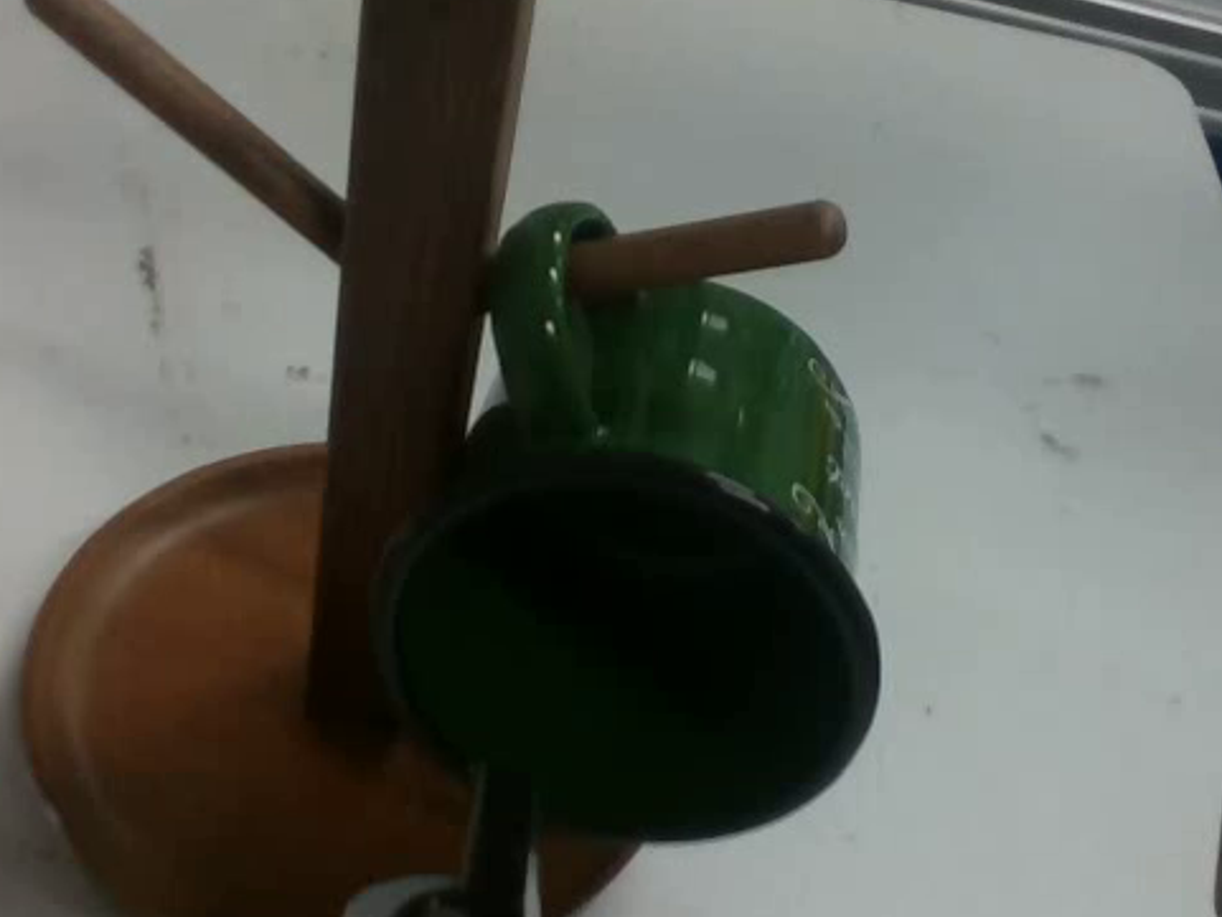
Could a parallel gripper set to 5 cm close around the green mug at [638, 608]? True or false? False.
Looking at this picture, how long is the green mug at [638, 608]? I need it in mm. 108 mm.
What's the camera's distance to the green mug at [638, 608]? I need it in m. 0.325 m.
